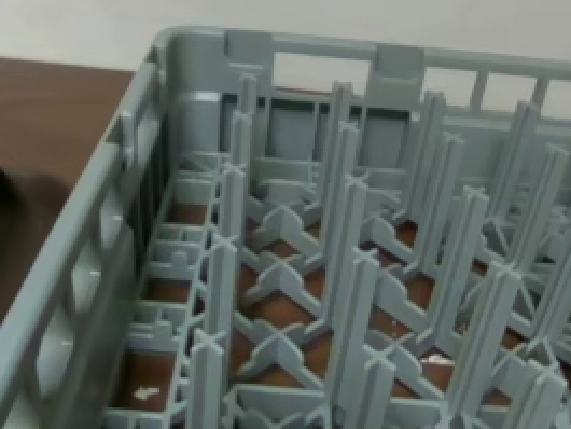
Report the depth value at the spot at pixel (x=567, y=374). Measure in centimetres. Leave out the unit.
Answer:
34.1
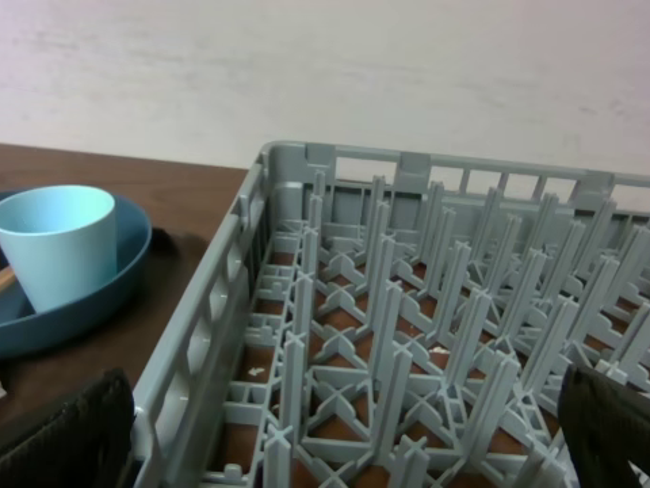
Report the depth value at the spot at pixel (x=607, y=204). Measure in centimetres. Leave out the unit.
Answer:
42.7
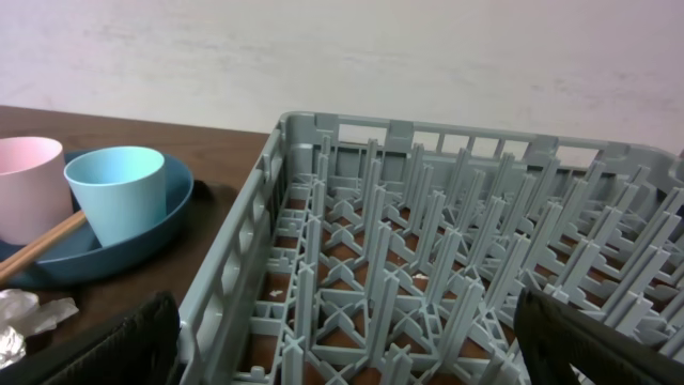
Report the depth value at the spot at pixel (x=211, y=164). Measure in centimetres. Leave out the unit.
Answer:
50.0
